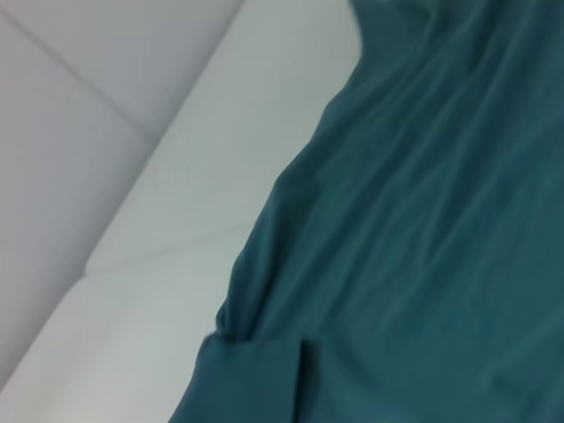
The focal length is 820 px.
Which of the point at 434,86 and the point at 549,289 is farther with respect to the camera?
the point at 434,86

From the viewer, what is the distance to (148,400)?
603 mm

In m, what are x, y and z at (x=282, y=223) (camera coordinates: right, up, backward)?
(0.000, -0.009, -0.593)

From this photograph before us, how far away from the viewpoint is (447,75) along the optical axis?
560 mm

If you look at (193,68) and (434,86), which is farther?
(193,68)

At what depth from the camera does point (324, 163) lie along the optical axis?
0.618 meters

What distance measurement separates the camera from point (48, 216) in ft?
3.176

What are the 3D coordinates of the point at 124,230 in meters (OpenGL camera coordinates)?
(-0.171, -0.021, -0.909)

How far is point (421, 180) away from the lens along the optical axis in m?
0.512

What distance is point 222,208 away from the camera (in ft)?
2.421

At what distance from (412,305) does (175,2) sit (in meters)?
0.770

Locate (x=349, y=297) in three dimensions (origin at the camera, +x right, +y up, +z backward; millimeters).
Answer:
(40, -51, -488)

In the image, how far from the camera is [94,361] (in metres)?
0.732

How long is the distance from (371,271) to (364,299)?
0.072 feet

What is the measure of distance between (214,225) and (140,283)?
10.0 centimetres

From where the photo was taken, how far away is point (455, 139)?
1.690 ft

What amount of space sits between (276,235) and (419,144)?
12.1 centimetres

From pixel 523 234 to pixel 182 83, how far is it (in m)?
0.756

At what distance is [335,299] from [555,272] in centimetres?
15.7

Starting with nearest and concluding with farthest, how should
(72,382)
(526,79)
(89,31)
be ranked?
(526,79)
(72,382)
(89,31)

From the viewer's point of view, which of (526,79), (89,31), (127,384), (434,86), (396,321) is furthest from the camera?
(89,31)

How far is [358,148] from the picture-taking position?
1.951 ft

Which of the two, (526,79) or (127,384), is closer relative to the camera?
(526,79)
